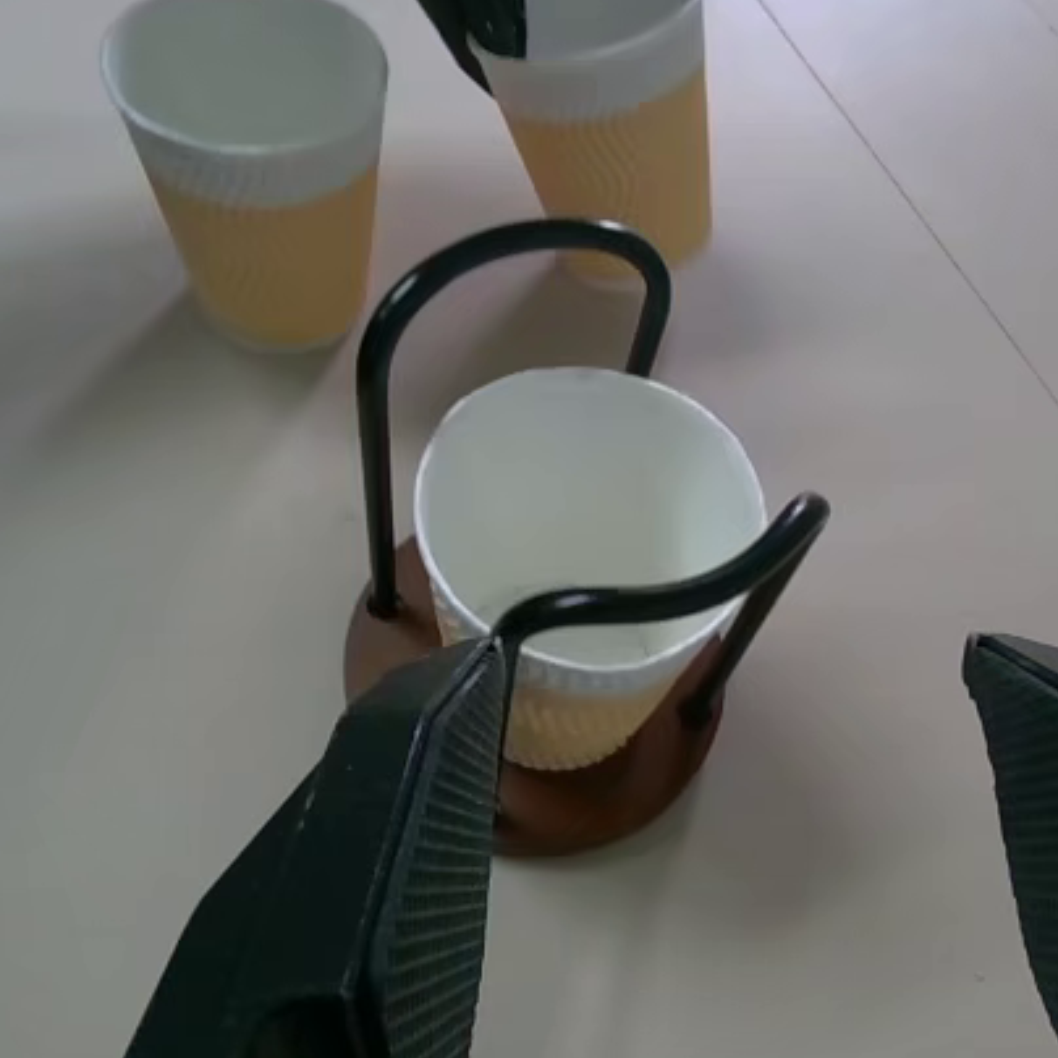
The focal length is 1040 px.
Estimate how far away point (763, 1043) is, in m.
0.26
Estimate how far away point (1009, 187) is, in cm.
44.7
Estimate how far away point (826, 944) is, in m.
0.27
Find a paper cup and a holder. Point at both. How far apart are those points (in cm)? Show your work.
Paper cup: pixel (247, 85), depth ≈ 31.0 cm
Holder: pixel (553, 813), depth ≈ 27.0 cm
Gap in the image plane ≈ 23.0 cm
Depth gap = 31.0 - 27.0 = 4.0 cm
Distance = √(gap in the image plane² + depth gap²) = √(23.0² + 4.0²) = 23.3 cm
